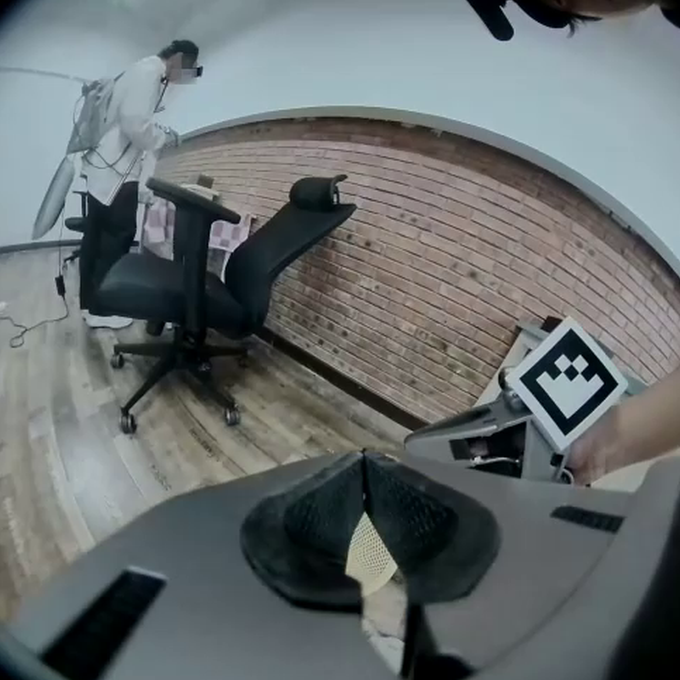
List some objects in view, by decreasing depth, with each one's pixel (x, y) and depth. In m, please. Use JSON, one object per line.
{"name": "pink checkered cloth", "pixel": [225, 237], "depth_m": 1.054}
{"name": "black office chair", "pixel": [179, 292], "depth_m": 0.486}

